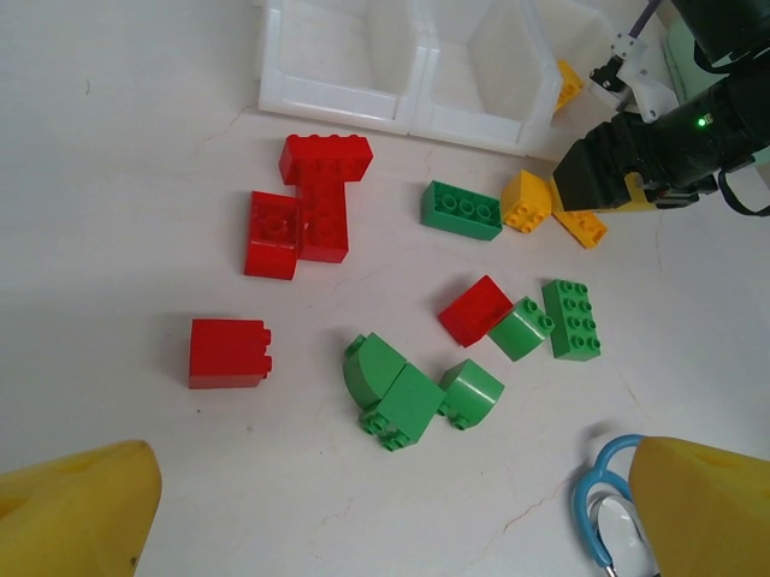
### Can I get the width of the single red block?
It's about 4.0 centimeters across.

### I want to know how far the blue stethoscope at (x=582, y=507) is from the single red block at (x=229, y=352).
25.7 centimeters

